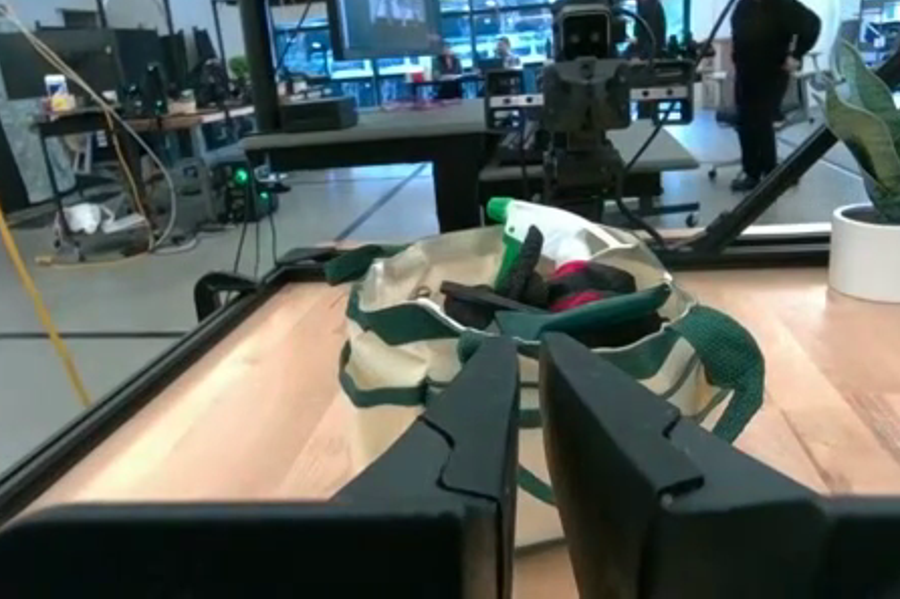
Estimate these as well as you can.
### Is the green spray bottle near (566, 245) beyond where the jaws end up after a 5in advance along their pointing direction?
Yes.

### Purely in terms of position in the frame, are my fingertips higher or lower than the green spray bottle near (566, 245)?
In the frame, the fingertips appear lower than the green spray bottle near (566, 245).

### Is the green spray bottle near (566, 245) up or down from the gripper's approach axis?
The gripper should go down.

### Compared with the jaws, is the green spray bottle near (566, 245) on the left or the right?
Hmm, right.

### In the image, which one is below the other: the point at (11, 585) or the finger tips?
In the image, the point at (11, 585) is below the finger tips.

